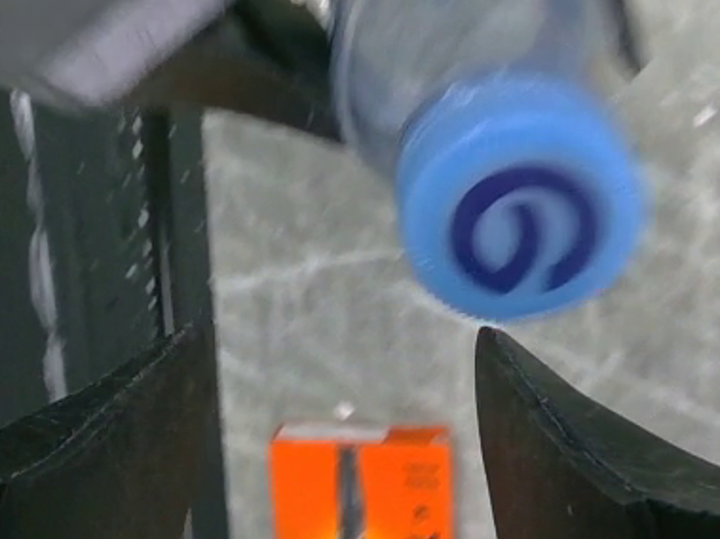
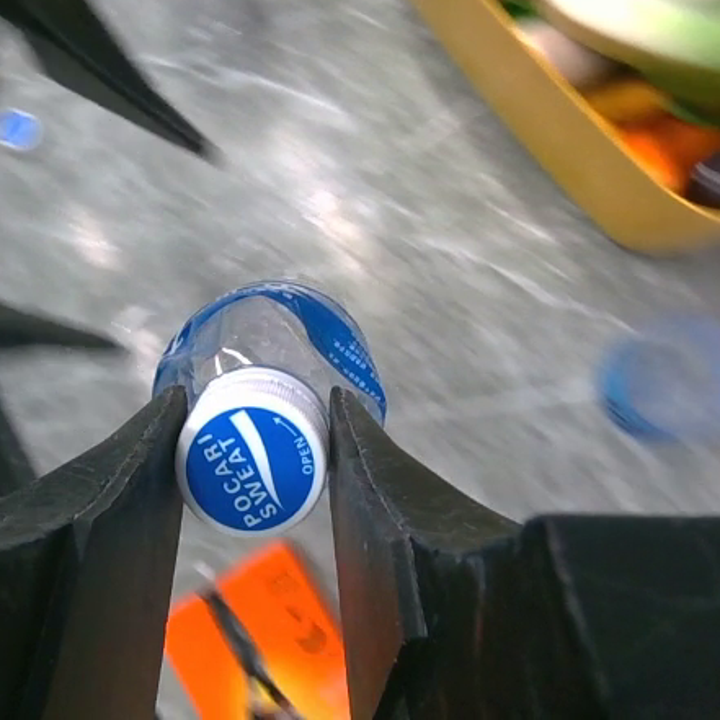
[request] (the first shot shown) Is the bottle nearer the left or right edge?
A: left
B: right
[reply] B
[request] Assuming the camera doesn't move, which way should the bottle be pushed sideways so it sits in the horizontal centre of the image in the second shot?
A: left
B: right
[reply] B
